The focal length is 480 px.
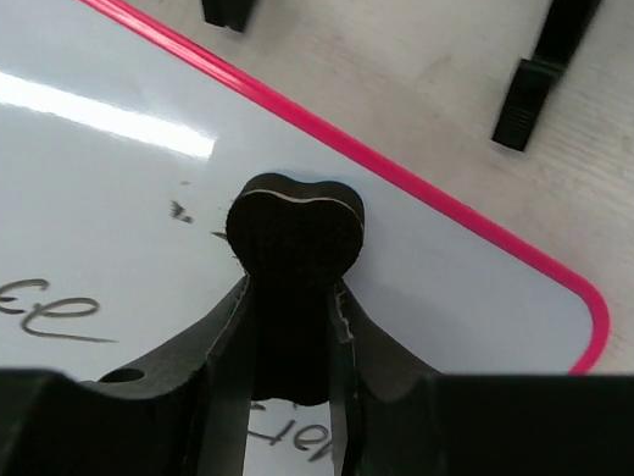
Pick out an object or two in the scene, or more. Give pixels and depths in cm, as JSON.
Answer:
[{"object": "small black bone-shaped eraser", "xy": [294, 230], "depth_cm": 13.1}]

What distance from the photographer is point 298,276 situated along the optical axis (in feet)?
0.446

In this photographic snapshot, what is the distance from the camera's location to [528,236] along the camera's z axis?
18.2cm

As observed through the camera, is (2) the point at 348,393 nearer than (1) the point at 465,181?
Yes

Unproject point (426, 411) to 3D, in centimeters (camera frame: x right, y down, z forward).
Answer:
(0.9, 1.5, 4.1)

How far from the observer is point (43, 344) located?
172 millimetres

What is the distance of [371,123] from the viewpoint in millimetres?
209

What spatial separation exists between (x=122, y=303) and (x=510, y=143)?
0.150 metres

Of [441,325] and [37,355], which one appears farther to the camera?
[441,325]

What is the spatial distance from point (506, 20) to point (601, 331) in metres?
0.122

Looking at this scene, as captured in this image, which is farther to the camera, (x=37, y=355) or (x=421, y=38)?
(x=421, y=38)

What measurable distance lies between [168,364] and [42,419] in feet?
0.166

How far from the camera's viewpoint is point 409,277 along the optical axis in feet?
0.671

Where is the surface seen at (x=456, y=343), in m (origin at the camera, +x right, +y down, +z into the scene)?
(0.058, 0.044, 0.197)

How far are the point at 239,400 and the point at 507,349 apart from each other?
0.408ft

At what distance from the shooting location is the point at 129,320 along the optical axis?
170mm

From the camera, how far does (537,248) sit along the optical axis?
0.181 m

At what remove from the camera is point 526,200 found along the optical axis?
18.2 centimetres
